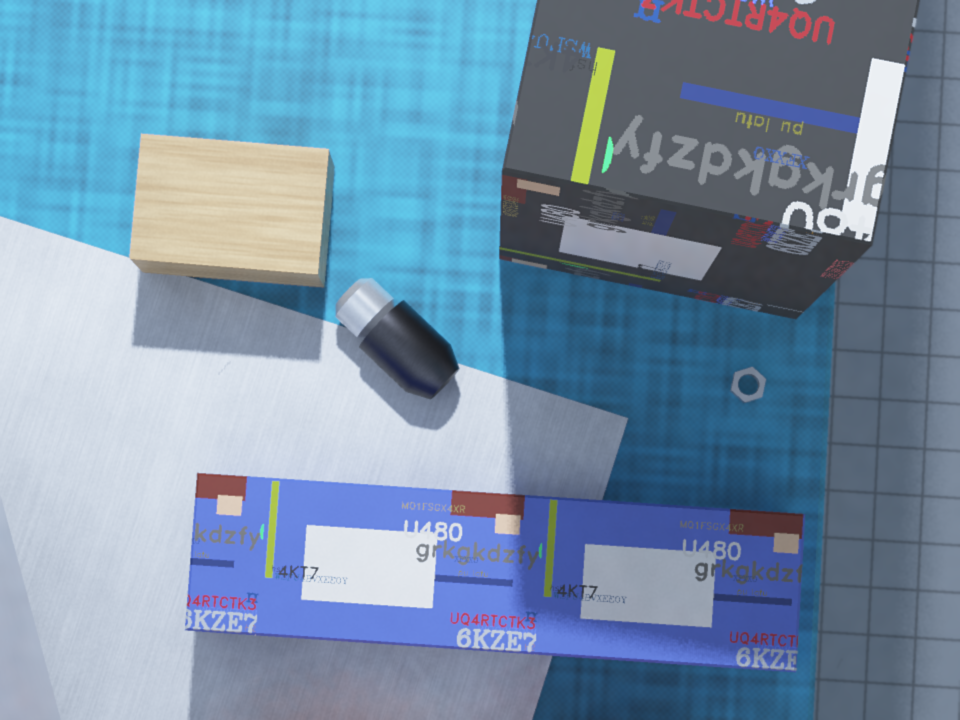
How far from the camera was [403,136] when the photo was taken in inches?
35.01

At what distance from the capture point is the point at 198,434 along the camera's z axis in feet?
2.887

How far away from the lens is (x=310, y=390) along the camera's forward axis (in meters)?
0.881

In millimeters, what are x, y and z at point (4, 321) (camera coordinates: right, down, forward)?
(-146, -12, 883)

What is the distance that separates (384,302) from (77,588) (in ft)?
0.421

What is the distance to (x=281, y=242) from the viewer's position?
0.851m

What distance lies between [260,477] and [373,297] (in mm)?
67

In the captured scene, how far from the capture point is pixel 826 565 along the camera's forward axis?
172.8 cm

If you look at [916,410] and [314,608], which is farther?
[916,410]

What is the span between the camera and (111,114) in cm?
89.0

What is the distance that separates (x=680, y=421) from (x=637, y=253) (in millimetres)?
89

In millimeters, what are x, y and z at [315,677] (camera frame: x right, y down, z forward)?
(-50, 96, 873)

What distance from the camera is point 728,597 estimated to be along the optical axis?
837mm

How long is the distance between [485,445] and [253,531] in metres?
0.082

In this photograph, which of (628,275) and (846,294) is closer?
(628,275)

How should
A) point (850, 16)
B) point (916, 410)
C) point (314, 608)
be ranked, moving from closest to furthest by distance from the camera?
point (850, 16)
point (314, 608)
point (916, 410)

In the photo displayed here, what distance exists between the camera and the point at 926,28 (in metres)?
1.757
